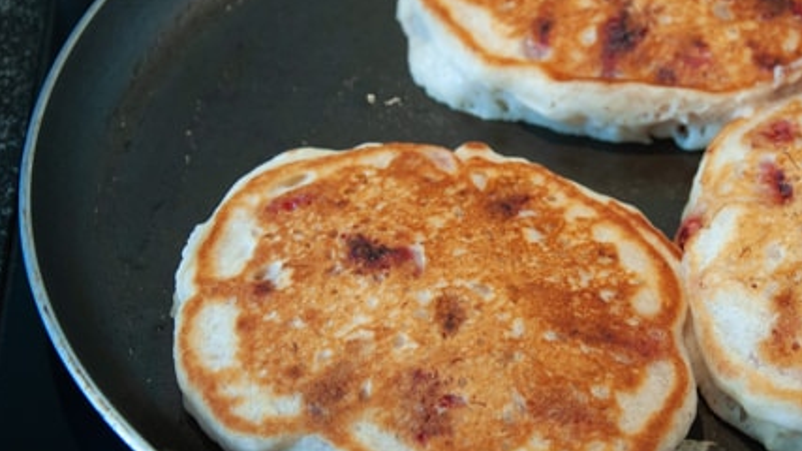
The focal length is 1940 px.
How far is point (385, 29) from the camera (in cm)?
51.8
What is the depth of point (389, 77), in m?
0.505
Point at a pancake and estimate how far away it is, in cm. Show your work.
Pixel: (434, 342)
Endpoints: (175, 290), (694, 391)
Size in pixels = sqrt((694 - 175)^2 + (391 - 290)^2) = 529 px
Physical size ≈ 11.3 cm
Depth = focal length * physical size / size in pixels = 1940 * 11.3 / 529 = 41.4 cm
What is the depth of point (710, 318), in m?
0.426
